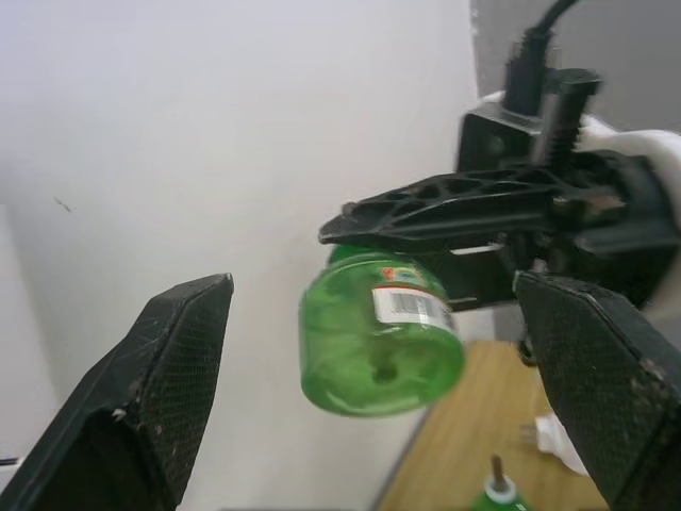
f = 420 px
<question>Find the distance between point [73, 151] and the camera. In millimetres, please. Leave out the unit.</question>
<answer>159</answer>
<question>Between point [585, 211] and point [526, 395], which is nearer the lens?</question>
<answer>point [585, 211]</answer>
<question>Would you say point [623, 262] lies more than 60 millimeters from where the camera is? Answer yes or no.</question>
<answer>yes</answer>
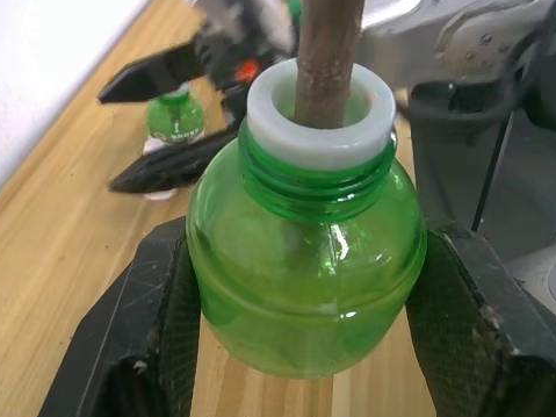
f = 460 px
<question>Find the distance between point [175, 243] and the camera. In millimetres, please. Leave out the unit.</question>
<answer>78</answer>
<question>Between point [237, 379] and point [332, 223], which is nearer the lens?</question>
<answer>point [332, 223]</answer>
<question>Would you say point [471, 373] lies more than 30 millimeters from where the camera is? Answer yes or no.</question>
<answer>yes</answer>
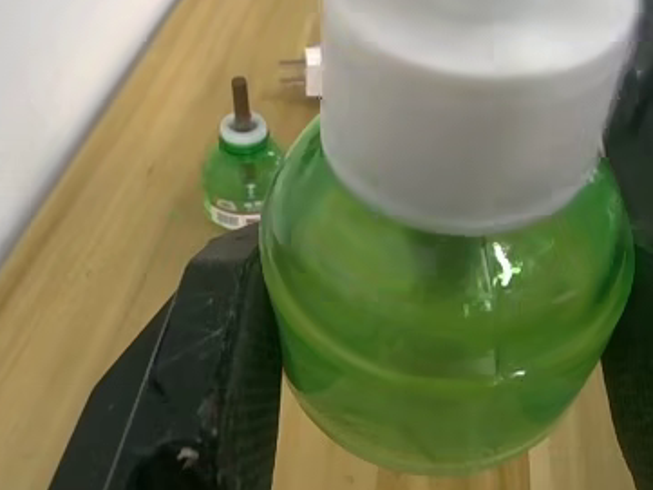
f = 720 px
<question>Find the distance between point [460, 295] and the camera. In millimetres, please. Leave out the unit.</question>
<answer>66</answer>
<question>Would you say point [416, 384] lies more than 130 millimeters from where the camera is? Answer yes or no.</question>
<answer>no</answer>
